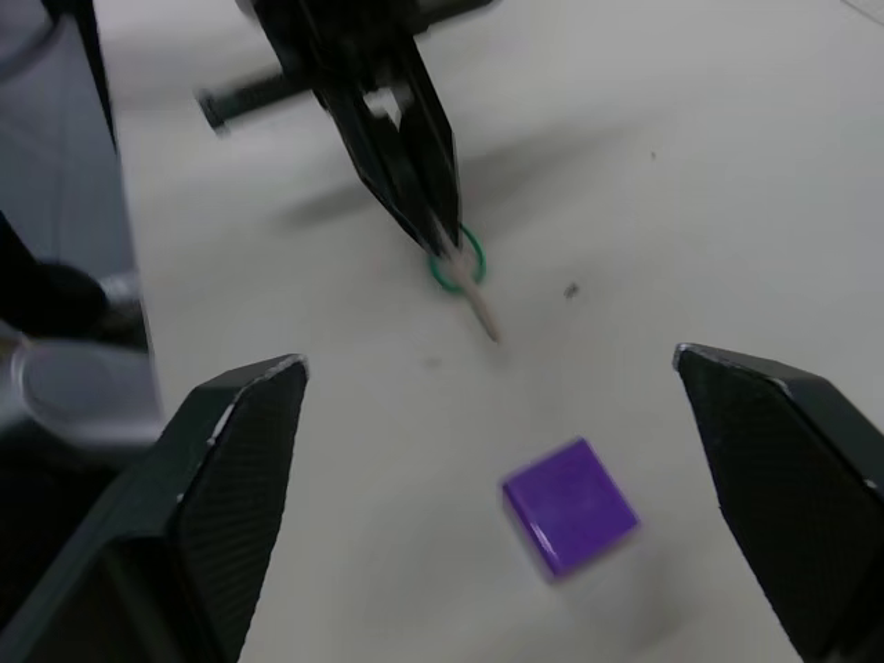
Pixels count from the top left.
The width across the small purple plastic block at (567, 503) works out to 2.9 cm.
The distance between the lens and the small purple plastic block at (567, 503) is 15.7 cm.
